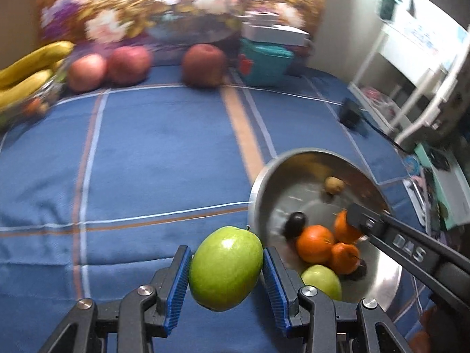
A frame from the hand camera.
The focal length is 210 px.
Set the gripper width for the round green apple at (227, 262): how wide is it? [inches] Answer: 1.4 inches.
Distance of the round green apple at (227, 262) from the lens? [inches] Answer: 3.9 inches.
